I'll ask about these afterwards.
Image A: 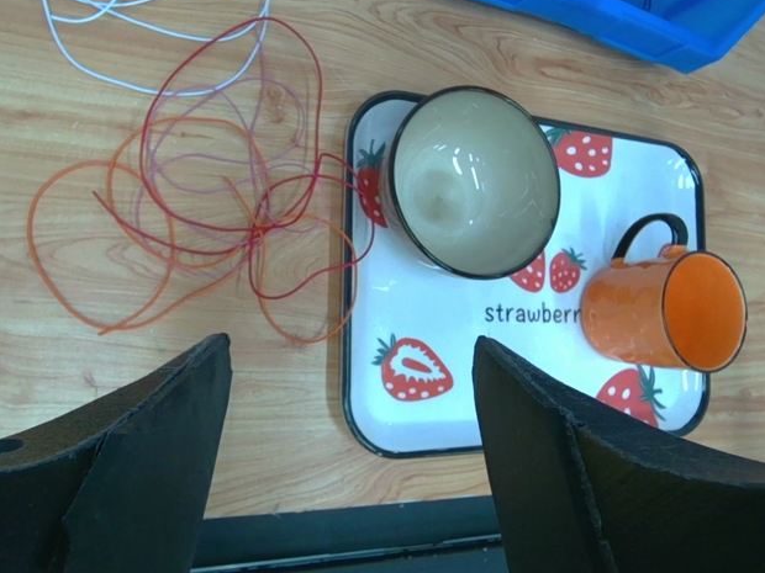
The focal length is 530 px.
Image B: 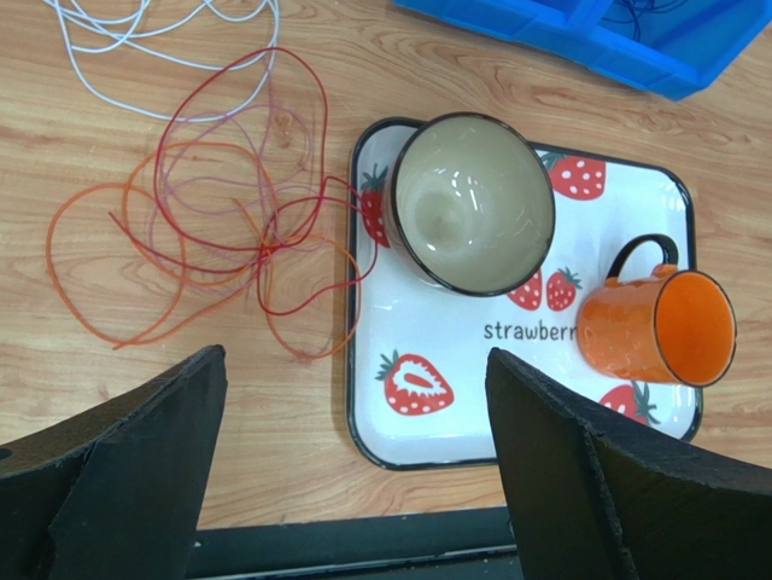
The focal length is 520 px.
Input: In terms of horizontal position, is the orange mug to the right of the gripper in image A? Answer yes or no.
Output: Yes.
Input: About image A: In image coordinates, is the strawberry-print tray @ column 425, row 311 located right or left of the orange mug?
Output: Left.
